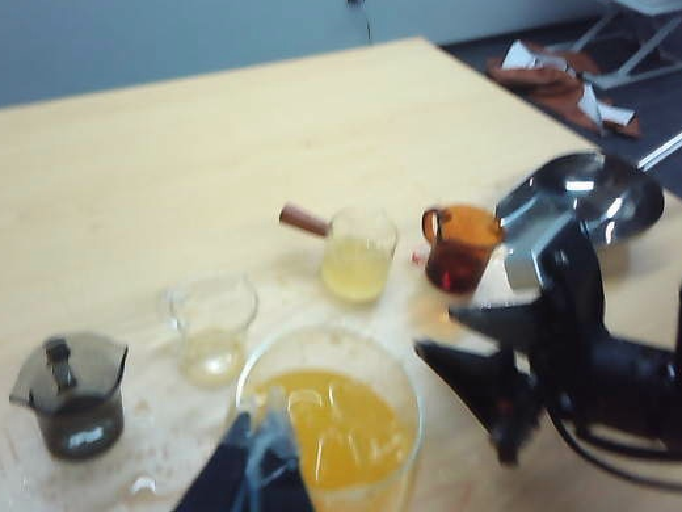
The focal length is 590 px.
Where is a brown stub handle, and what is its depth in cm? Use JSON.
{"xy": [293, 215], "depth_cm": 52.2}
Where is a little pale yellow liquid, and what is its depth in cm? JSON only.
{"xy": [353, 269], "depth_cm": 50.1}
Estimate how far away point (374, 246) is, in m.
0.511
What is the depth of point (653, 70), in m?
3.065
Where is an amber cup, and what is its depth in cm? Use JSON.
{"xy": [462, 233], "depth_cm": 51.5}
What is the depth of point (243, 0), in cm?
206.0
